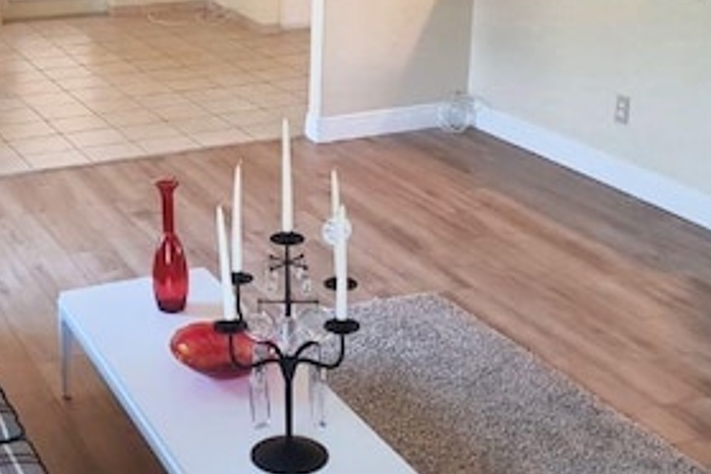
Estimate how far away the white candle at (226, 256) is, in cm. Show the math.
Edges: (222, 206), (229, 322)
Real span ≈ 25.1 cm
Span in the image = √((229 - 222)² + (322 - 206)²) = 116 px
Focal length ≈ 1250 px
Distance = focal length × real span / span in the image = 1250 × 25.1 / 116 = 270.5 cm
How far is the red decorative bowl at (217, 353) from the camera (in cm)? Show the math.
Edges: (172, 334), (252, 362)
Real span ≈ 20.1 cm
Span in the image = √((252 - 172)² + (362 - 334)²) = 85 px
Distance = focal length × real span / span in the image = 1250 × 20.1 / 85 = 295.6 cm
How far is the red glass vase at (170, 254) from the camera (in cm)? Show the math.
Edges: (164, 177), (172, 313)
Real span ≈ 35.5 cm
Span in the image = √((172 - 164)² + (313 - 177)²) = 136 px
Distance = focal length × real span / span in the image = 1250 × 35.5 / 136 = 326.3 cm
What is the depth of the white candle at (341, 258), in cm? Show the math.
Edges: (343, 211), (340, 320)
Real span ≈ 20.9 cm
Span in the image = √((343 - 340)² + (320 - 211)²) = 109 px
Distance = focal length × real span / span in the image = 1250 × 20.9 / 109 = 239.7 cm
